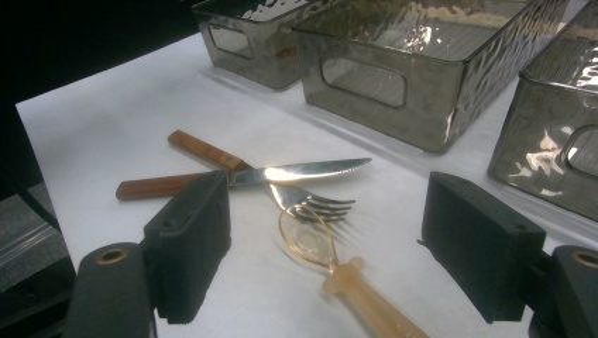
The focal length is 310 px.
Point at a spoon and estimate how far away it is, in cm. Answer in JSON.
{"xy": [308, 237], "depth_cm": 20.1}
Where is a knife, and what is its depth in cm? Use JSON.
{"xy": [158, 186], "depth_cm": 24.3}
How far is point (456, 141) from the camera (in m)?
0.245
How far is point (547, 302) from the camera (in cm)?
6.1
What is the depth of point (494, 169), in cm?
20.6
